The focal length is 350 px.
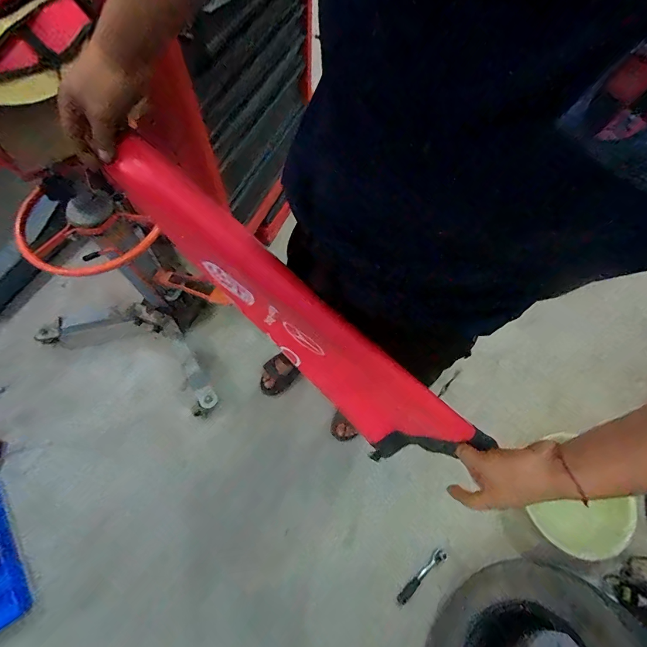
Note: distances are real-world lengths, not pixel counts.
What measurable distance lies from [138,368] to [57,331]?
317 mm

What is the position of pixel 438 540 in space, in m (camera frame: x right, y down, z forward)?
(0.374, 0.703, 1.122)

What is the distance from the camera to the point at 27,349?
136.2 cm

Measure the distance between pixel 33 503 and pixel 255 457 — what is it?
715 millimetres

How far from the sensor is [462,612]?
1003 mm

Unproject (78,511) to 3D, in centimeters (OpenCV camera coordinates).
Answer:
(-80.2, 61.8, 113.4)

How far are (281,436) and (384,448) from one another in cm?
71.9

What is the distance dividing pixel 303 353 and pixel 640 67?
1.700ft

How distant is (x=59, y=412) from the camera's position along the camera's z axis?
128.7 centimetres

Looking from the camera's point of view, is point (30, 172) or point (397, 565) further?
point (397, 565)

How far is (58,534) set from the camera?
3.585 ft

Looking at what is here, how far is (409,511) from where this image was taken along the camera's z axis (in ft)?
3.881

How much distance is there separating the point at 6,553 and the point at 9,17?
1.353 m

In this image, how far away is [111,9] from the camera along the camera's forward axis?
35.6 cm

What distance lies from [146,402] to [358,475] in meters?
0.838

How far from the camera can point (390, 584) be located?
3.653 ft

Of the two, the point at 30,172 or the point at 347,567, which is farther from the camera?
the point at 347,567

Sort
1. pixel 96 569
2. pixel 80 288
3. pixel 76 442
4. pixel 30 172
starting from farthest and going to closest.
pixel 80 288 → pixel 76 442 → pixel 96 569 → pixel 30 172

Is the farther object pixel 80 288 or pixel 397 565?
pixel 80 288

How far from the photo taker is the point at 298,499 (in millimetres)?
1258

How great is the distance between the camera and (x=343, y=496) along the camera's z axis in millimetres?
1253

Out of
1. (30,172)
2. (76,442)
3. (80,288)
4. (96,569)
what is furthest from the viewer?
(80,288)

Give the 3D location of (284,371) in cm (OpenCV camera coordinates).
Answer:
(-14.4, 17.6, 127.4)
